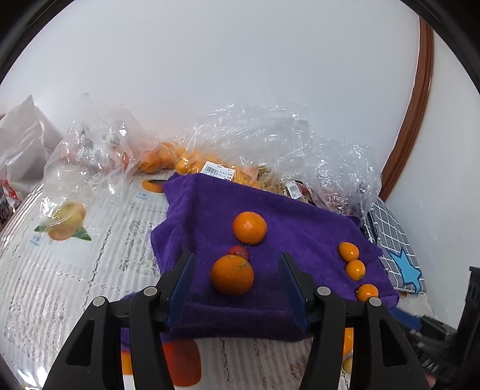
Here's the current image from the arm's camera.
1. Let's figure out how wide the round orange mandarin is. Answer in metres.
0.041 meters
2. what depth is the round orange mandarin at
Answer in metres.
0.156 meters
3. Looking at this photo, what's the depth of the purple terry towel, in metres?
0.308 meters
